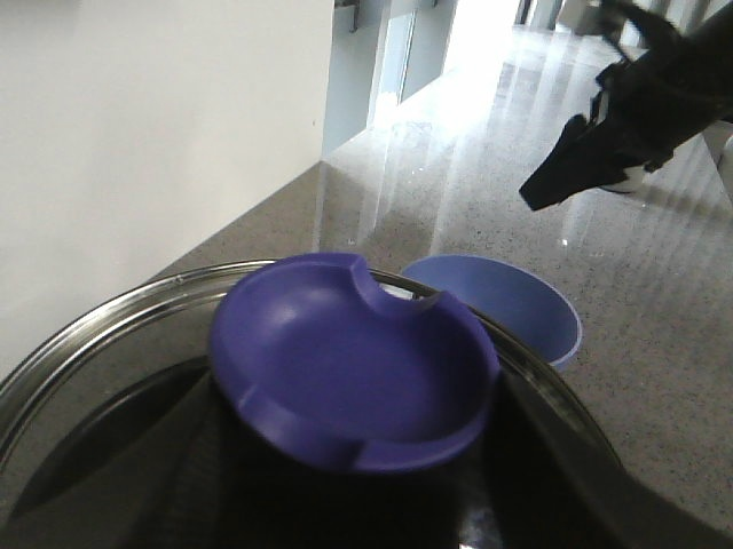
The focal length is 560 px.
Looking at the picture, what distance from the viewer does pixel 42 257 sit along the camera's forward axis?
0.40 meters

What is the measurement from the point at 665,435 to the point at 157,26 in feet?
1.66

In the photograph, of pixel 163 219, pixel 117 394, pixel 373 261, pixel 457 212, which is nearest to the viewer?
pixel 117 394

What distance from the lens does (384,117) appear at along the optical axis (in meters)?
1.01

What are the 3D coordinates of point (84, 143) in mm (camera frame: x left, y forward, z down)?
(199, 401, -76)

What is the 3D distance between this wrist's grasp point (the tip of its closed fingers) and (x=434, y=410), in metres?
0.01

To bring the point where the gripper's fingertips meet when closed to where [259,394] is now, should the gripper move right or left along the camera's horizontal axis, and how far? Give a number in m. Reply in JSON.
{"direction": "left", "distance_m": 0.020}

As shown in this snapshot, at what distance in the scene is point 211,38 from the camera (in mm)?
495

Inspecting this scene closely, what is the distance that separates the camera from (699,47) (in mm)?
339

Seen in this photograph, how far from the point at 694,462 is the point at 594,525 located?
0.43m

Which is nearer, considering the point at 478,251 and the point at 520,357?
the point at 520,357

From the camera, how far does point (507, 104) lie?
47.26 inches

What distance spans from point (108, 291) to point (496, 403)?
0.43m

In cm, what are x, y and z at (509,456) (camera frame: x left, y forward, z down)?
(-2.6, 10.5, 3.8)

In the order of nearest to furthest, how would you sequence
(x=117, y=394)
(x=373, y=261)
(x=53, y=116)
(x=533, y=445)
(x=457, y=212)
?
(x=533, y=445)
(x=117, y=394)
(x=53, y=116)
(x=373, y=261)
(x=457, y=212)

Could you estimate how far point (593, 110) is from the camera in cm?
38.3

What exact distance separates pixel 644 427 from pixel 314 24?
21.10 inches

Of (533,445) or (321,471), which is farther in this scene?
(321,471)

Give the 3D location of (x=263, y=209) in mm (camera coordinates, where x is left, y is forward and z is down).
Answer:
(120, 656, -49)

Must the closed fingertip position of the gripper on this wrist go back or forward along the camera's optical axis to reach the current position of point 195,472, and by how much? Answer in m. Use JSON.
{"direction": "back", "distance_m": 0.027}

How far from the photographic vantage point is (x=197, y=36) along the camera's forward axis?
1.563 ft

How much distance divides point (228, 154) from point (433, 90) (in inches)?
28.56

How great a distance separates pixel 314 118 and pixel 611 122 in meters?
0.46

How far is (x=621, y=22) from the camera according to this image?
373 millimetres

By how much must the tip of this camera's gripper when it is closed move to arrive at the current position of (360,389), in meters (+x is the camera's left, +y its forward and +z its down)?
(0.001, 0.005, -0.003)

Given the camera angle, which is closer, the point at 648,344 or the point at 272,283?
the point at 272,283

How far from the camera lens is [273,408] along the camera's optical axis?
0.11 metres
